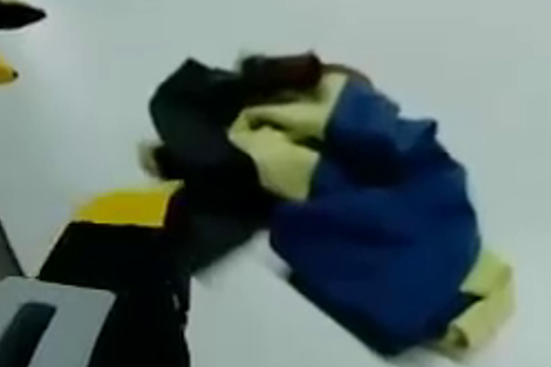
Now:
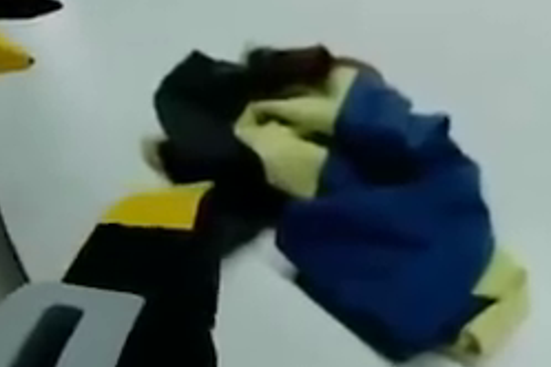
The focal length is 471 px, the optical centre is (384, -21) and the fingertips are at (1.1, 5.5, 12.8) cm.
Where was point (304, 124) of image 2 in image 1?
[296, 129]
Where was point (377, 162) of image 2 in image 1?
[366, 165]
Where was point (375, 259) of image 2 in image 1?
[363, 258]
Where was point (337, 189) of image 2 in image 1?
[328, 191]
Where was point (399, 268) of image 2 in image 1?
[387, 266]
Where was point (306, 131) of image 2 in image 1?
[299, 136]
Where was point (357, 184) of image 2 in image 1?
[347, 186]
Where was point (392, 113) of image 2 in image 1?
[381, 118]
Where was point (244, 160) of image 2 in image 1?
[238, 164]
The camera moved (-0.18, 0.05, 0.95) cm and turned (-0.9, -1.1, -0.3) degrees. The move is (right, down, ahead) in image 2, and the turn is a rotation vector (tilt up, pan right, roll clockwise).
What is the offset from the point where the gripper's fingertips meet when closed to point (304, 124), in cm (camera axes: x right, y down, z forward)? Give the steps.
In image 1: (296, 129)
Lens distortion: small
With the camera's turn undone = (296, 129) rotated by (0.9, 1.1, 0.3) degrees = (305, 120)
Shift in y = 120 - 124 = -4 px, too small to triangulate
Estimated depth ≈ 27.4 cm
Right of the camera ≈ -4.9 cm
Down from the camera ≈ 8.9 cm
Offset = (right, down, depth) - fingertips = (-4.9, 8.9, 27.4) - (1.1, 5.5, 12.8) = (-6.0, 3.4, 14.6) cm
If I closed now, would that point be between the fingertips? no
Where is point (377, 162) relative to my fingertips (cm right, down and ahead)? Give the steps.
In image 1: (366, 165)
Lens distortion: small
With the camera's turn undone = (366, 165) rotated by (0.9, 1.1, 0.3) degrees = (374, 156)
Shift in y = 156 - 162 = -6 px, too small to triangulate
Estimated depth ≈ 25.0 cm
Right of the camera ≈ -0.4 cm
Down from the camera ≈ 10.3 cm
Offset = (right, down, depth) - fingertips = (-0.4, 10.3, 25.0) - (1.1, 5.5, 12.8) = (-1.5, 4.8, 12.2) cm
If I closed now, would that point be between the fingertips? no
